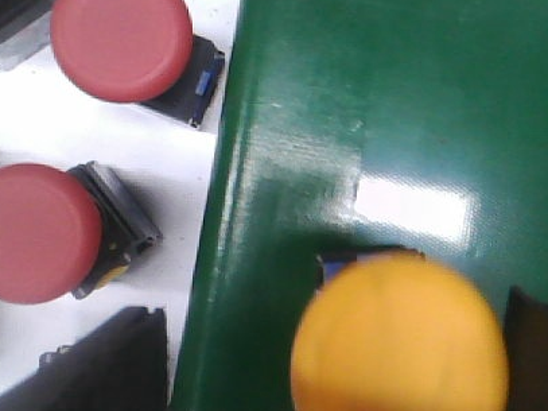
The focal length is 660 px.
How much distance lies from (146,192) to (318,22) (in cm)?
10.5

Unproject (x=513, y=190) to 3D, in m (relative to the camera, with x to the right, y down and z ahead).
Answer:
(0.069, -0.004, 0.186)

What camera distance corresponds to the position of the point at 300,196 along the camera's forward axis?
0.189 m

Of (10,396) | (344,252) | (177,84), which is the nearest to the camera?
(10,396)

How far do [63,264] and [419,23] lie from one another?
0.392 feet

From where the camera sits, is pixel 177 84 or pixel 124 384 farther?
pixel 177 84

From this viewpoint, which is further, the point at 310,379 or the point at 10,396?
the point at 310,379

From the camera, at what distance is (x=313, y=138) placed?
0.189 m

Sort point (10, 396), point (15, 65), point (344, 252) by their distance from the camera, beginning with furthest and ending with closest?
point (15, 65) > point (344, 252) > point (10, 396)

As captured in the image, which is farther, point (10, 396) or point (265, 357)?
point (265, 357)

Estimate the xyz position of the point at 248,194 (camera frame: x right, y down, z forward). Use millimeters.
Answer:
(-7, -3, 190)

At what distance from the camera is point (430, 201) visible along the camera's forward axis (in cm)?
18.7

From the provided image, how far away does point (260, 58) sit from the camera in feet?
0.621

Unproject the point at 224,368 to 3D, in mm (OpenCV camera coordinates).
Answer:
(-14, 46, 189)

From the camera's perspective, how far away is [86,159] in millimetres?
260

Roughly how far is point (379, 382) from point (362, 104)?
0.096 metres

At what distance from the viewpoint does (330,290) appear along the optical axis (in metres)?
0.120

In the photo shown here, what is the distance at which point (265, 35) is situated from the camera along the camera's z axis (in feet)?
0.620

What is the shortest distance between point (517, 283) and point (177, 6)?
0.124 meters

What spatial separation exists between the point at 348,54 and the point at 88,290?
11.3 centimetres

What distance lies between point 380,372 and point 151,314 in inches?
1.57

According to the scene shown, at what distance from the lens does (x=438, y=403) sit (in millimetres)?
112

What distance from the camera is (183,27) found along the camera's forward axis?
0.185 m
